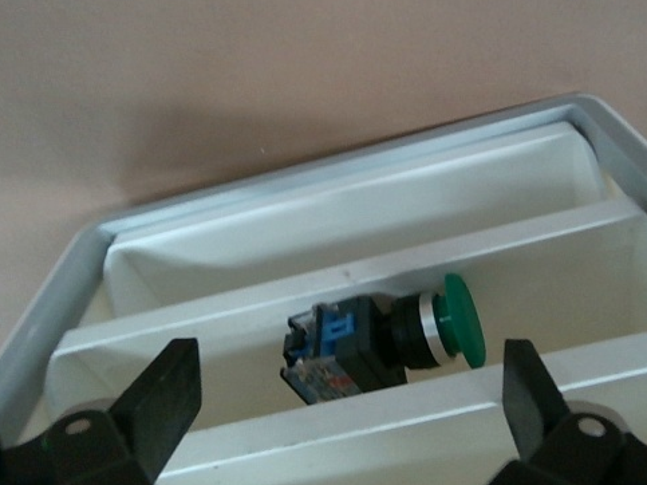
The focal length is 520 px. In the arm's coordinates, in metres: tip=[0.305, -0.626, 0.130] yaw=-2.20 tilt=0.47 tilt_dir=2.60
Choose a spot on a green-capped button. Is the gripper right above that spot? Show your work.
Green-capped button: at (386, 334)
Spot straight below the gripper: (352, 176)
Offset right in the image ≈ 0.012 m
Offset up in the image ≈ -0.020 m
Image right, in the arm's axes = (cos(yaw), sin(yaw)) = (cos(-2.20), sin(-2.20)) = (-0.589, -0.808)
Image up, in the arm's axes = (-sin(yaw), cos(yaw)) = (0.808, -0.589)
Move = offset right · image right + offset up · image up = 0.012 · (-0.589, -0.808) + (-0.020) · (0.808, -0.589) = (-0.023, 0.002) m
New position = tip + move = (0.305, -0.626) + (-0.023, 0.002) = (0.282, -0.624) m
Length of the move = √((-0.023)² + 0.002²) = 0.023 m
Lined up (within 0.02 m)? 0.023 ≥ 0.02, so no
